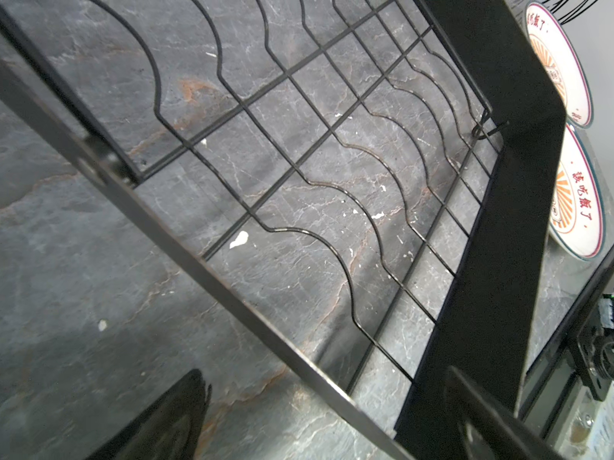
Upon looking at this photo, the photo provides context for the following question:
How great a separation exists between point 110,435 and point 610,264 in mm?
586

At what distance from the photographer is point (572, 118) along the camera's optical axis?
14.63 inches

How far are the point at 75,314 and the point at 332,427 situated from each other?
0.428 ft

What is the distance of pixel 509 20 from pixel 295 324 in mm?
277

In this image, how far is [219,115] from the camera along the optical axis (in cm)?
14.9

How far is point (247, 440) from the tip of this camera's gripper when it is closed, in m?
0.061

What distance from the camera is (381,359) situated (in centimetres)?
16.1

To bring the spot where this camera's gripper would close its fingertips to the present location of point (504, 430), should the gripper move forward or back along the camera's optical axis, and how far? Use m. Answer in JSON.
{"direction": "back", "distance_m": 0.033}

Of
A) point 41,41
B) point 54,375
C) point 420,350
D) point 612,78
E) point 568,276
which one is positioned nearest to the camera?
point 54,375

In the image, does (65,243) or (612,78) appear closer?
(65,243)

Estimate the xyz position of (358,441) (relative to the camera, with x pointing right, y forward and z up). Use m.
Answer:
(0.030, 0.144, -0.113)

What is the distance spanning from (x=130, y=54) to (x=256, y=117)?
0.065 metres

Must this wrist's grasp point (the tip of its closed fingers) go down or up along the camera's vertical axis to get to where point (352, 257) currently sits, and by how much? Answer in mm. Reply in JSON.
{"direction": "up", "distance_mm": 35}

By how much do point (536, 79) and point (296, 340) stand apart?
0.947ft

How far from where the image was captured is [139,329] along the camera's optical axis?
116mm

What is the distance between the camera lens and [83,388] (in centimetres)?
10.6

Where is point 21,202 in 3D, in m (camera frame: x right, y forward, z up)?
(-0.111, 0.111, 0.010)

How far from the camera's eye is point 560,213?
0.306 metres

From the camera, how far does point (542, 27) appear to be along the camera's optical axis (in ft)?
1.294

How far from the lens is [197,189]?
0.448ft

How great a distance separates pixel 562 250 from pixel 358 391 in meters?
0.334

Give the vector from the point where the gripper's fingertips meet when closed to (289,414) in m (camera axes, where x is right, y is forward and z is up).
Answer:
(-0.015, 0.040, -0.037)

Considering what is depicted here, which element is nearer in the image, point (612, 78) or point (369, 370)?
point (369, 370)

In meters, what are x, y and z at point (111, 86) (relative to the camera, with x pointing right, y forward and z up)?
(-0.092, 0.132, 0.064)

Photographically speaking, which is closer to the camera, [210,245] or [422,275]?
[210,245]

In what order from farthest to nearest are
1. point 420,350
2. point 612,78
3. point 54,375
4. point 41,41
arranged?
point 612,78 → point 420,350 → point 41,41 → point 54,375

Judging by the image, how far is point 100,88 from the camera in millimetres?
130
